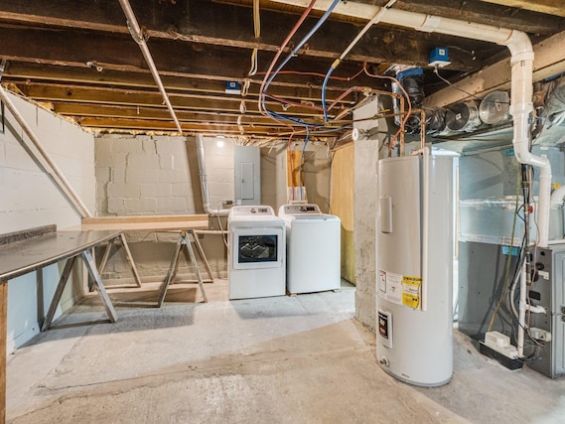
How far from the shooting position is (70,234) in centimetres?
279

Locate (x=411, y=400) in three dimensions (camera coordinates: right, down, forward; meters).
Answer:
(0.77, 1.13, 1.71)

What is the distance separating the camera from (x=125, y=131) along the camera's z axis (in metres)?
3.98

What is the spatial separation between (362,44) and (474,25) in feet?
2.00

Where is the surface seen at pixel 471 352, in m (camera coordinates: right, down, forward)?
(1.49, 1.11, 2.26)

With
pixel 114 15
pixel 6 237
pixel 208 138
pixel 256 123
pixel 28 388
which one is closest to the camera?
pixel 114 15

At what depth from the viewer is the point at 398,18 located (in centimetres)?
147

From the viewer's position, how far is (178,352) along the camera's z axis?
227cm

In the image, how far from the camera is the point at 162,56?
6.61 feet

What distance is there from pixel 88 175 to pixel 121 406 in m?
3.10

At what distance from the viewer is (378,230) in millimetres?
2040

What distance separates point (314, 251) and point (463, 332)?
67.5 inches

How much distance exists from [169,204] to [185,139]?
37.6 inches

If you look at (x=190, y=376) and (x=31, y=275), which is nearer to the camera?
(x=190, y=376)

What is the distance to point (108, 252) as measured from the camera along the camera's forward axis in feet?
12.4

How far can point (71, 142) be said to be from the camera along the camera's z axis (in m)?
3.41

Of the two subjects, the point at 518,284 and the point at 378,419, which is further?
the point at 518,284

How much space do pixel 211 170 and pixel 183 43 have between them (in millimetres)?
2287

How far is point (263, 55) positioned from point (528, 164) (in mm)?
1963

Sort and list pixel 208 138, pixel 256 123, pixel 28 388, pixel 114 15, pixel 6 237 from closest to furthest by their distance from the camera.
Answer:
pixel 114 15
pixel 28 388
pixel 6 237
pixel 256 123
pixel 208 138

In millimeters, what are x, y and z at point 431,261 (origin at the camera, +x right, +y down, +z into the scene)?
(934, 310, 1789)

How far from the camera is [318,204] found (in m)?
4.53

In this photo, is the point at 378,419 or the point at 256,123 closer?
the point at 378,419
